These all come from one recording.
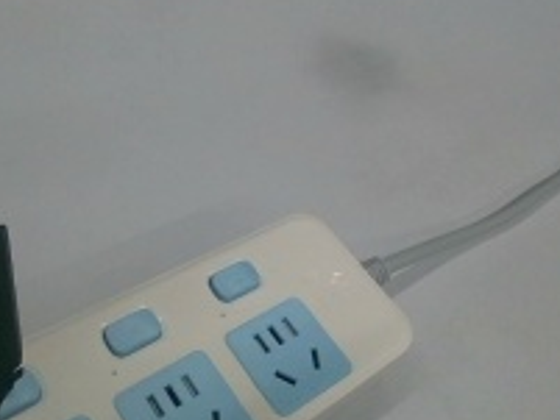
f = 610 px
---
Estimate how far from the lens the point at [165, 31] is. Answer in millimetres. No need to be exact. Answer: 348 mm
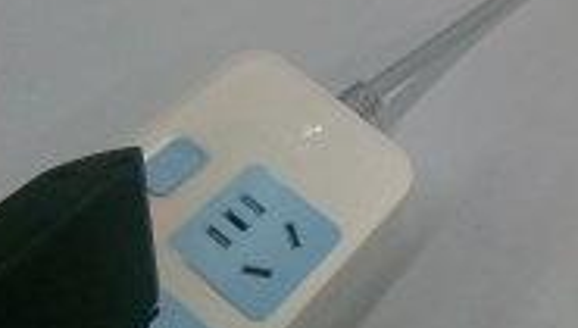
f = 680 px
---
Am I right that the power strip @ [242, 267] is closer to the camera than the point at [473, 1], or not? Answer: yes
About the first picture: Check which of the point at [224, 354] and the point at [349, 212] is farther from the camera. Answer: the point at [349, 212]
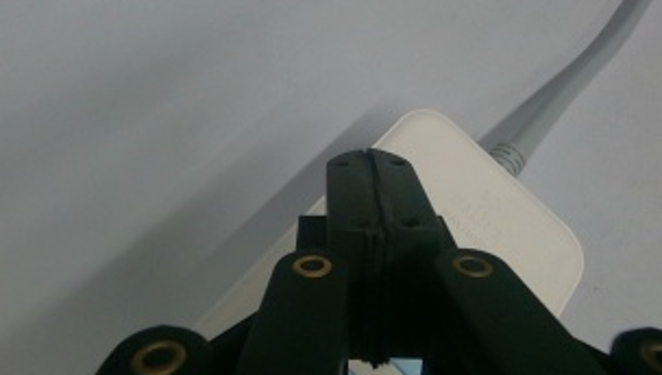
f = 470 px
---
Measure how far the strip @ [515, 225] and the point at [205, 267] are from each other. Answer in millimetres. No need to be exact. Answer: 93 mm
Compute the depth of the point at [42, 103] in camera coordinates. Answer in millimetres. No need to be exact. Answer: 147 mm
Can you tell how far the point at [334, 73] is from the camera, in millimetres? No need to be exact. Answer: 175 mm
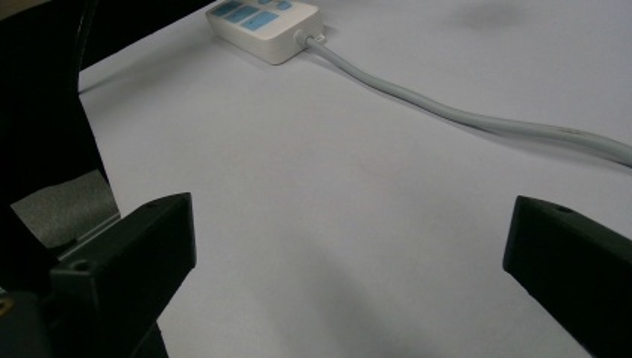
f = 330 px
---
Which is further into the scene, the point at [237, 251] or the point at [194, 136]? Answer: the point at [194, 136]
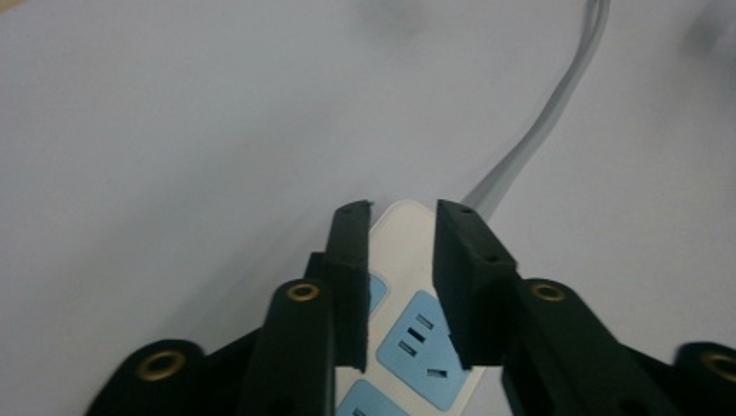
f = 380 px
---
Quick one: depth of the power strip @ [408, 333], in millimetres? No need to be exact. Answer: 149 mm
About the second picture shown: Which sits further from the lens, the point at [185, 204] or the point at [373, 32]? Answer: the point at [373, 32]
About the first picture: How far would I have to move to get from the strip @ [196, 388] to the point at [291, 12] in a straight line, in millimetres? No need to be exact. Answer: 273 mm
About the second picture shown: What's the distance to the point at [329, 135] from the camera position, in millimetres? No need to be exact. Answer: 206 mm
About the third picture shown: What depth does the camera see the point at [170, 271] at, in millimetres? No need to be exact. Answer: 142 mm
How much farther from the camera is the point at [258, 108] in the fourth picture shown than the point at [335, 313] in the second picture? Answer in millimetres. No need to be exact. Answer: 74 mm
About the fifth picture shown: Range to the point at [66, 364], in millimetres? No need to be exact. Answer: 154 mm
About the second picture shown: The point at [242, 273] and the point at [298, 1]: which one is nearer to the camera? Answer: the point at [242, 273]
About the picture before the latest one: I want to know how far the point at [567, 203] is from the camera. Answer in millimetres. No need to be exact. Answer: 155 mm
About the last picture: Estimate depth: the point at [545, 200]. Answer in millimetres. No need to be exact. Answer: 218 mm
